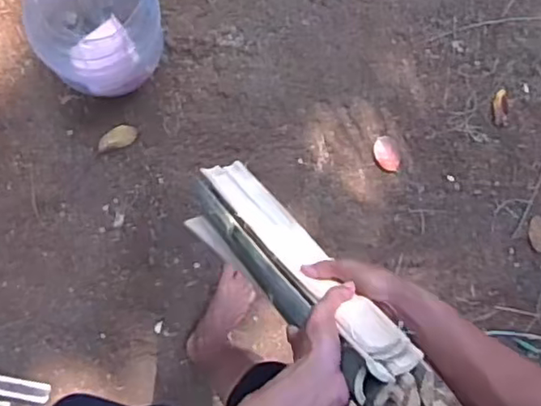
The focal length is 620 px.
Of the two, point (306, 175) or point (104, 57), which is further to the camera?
point (306, 175)

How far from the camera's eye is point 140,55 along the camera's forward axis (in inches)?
45.42

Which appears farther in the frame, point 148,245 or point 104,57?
point 148,245

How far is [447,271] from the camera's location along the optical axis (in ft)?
4.846

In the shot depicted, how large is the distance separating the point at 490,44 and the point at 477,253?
504 mm

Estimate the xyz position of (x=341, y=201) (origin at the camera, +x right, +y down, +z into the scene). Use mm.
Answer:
(164, -4, 1447)

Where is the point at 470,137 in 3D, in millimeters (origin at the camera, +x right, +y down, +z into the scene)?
(476, -156, 1486)

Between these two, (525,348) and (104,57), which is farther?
(525,348)

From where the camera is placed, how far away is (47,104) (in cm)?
136.1

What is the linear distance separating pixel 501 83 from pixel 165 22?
81.2 cm

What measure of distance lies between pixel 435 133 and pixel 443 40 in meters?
0.219

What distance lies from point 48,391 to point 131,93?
692mm

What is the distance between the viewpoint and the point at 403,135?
147.5cm

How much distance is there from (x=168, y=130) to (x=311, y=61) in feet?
1.211

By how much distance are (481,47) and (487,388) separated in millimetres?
1150

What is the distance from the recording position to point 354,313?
607 millimetres

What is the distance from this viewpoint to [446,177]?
1.482 metres

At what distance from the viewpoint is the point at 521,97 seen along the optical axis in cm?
151.1

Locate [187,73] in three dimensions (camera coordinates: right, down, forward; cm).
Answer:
(-19.1, -29.8, 142.0)

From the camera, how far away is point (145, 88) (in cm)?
141.0

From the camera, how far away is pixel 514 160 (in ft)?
4.940
